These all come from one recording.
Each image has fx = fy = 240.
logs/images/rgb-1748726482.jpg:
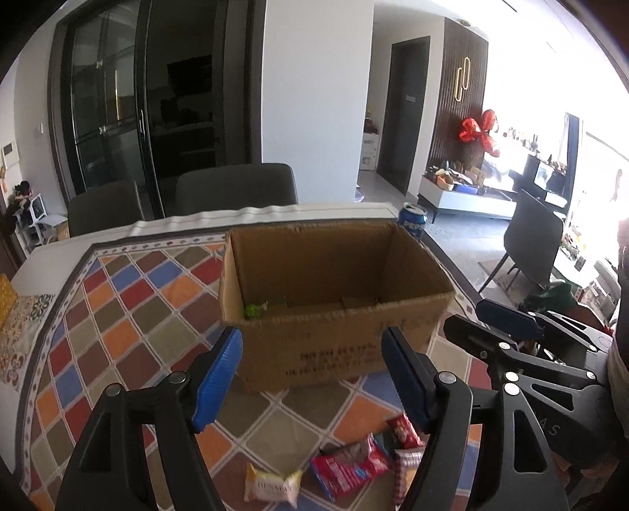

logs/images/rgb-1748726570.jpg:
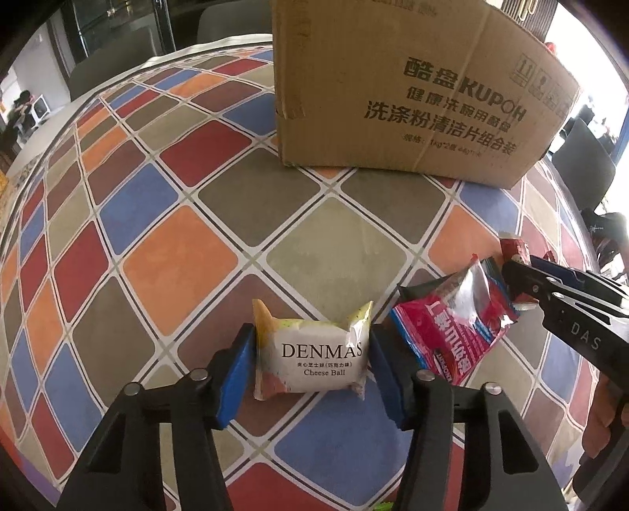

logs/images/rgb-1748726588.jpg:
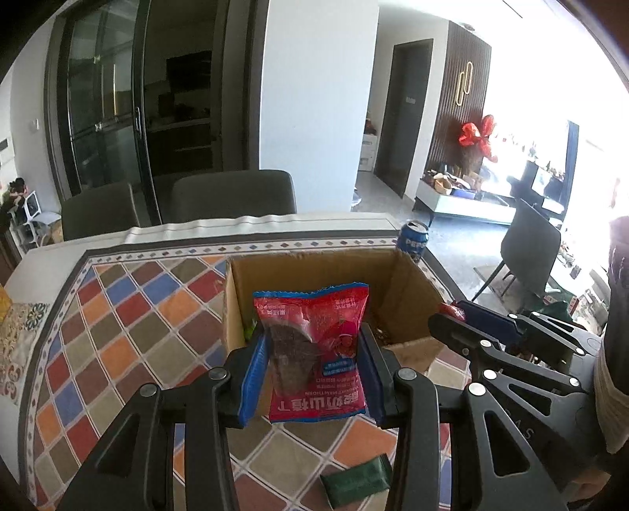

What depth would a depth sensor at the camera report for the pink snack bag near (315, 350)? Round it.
The depth of the pink snack bag near (315, 350) is 0.11 metres.
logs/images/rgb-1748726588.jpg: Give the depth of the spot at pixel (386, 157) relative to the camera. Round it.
Seen from the camera, the spot at pixel (386, 157) lies at a depth of 3.09 metres.
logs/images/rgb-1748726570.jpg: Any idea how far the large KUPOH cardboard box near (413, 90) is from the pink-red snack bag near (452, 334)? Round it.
The large KUPOH cardboard box near (413, 90) and the pink-red snack bag near (452, 334) sit about 0.13 metres from each other.
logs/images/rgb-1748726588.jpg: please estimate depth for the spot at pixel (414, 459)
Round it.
The spot at pixel (414, 459) sits 0.04 metres from the camera.
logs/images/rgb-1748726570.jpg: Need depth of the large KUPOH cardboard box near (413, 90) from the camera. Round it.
Looking through the camera, the large KUPOH cardboard box near (413, 90) is about 0.10 metres away.
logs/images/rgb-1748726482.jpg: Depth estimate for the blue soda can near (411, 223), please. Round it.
The image puts the blue soda can near (411, 223) at a depth of 0.45 metres.
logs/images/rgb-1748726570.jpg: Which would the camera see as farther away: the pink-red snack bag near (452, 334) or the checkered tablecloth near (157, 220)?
Given the pink-red snack bag near (452, 334) and the checkered tablecloth near (157, 220), the farther one from the lens is the checkered tablecloth.
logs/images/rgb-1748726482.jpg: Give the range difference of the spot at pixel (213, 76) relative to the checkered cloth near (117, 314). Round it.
The depth of the spot at pixel (213, 76) exceeds that of the checkered cloth near (117, 314) by 0.70 metres.
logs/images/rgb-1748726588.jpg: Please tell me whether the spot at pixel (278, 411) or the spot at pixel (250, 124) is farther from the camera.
Comparing how far the spot at pixel (278, 411) and the spot at pixel (250, 124) are from the camera, the farther is the spot at pixel (250, 124).
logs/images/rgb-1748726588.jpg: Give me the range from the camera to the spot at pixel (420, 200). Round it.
The image puts the spot at pixel (420, 200) at a depth of 2.30 metres.
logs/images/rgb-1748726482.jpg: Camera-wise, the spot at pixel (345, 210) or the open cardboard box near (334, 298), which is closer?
Of the spot at pixel (345, 210) and the open cardboard box near (334, 298), the camera is closer to the open cardboard box near (334, 298).
